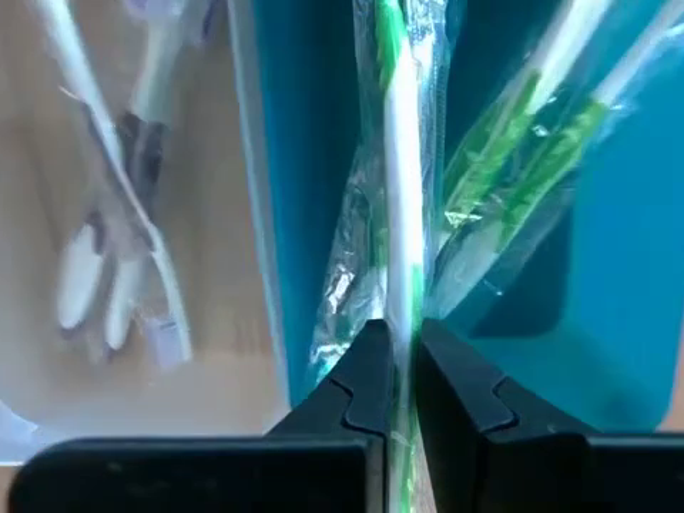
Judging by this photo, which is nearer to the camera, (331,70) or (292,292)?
(292,292)

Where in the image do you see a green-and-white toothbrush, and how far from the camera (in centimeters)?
(399,170), 10.1 centimeters

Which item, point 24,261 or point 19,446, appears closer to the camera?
point 19,446

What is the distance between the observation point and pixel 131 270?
0.193 meters

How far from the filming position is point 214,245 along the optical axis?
211 mm

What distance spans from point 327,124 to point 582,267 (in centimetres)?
12.4

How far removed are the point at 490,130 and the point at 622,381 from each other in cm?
10.6

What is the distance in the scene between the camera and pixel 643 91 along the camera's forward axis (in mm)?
127

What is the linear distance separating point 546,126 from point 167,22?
152 mm

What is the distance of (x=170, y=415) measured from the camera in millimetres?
233

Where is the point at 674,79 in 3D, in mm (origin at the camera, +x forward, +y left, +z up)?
(122, -91, 49)

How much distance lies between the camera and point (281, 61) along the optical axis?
5.57 inches

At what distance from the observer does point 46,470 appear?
3.6 centimetres

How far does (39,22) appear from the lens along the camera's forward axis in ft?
0.633

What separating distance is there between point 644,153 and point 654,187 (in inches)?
0.46

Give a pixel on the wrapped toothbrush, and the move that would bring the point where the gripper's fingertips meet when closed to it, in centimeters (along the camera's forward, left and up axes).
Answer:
(395, 308), offset (-1.0, 0.4, 0.7)

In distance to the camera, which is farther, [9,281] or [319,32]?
[9,281]

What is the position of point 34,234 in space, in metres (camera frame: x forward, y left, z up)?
(0.219, 0.142, 0.010)

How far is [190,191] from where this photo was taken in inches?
8.11
